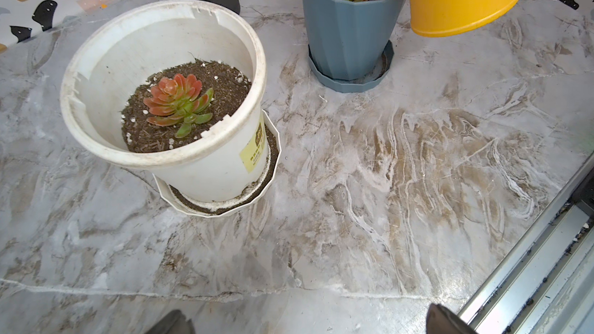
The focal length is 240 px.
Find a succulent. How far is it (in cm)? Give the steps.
Location: (174, 104)
Opposite edges: (168, 125), (195, 76)
Size in the image = sqrt((195 - 168)^2 + (125 - 76)^2) = 56 px
True size ≈ 5.3 cm
Depth = focal length * true size / size in the image = 240 * 5.3 / 56 = 22.7 cm
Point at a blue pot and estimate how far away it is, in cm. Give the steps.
Location: (348, 27)
Opposite edges: (305, 18), (397, 18)
Size in the image = 397 - 305 = 92 px
True size ≈ 11.3 cm
Depth = focal length * true size / size in the image = 240 * 11.3 / 92 = 29.5 cm
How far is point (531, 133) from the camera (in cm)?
35.4
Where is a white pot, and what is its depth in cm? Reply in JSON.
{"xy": [153, 39], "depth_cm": 24.1}
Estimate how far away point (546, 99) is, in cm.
37.6
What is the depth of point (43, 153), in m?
0.332
